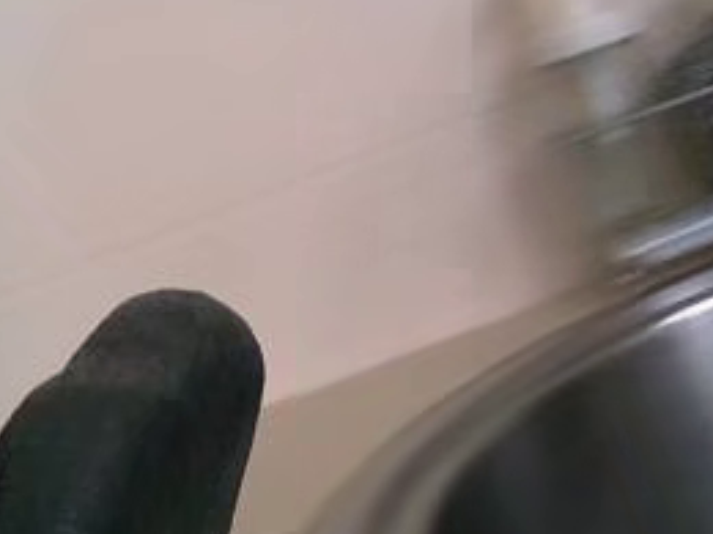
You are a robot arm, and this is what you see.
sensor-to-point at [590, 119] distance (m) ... 0.552
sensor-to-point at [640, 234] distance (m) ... 0.541
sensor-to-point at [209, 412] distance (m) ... 0.092
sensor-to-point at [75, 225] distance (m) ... 0.632
